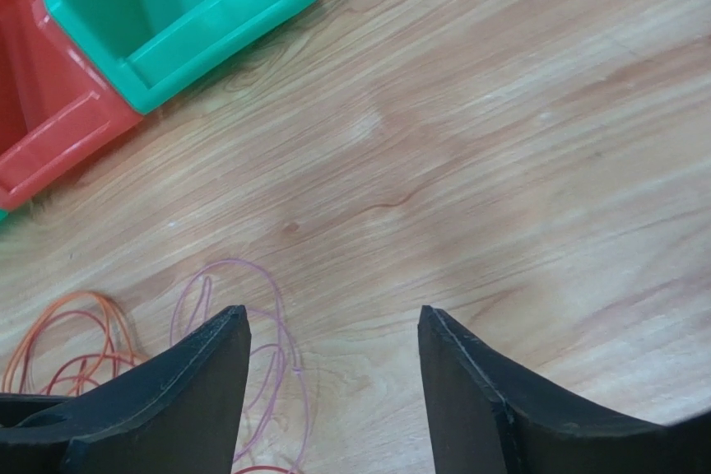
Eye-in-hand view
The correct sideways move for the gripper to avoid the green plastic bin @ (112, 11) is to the right.
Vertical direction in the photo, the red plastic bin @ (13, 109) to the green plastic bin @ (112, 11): up.
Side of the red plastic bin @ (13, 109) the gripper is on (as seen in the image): right
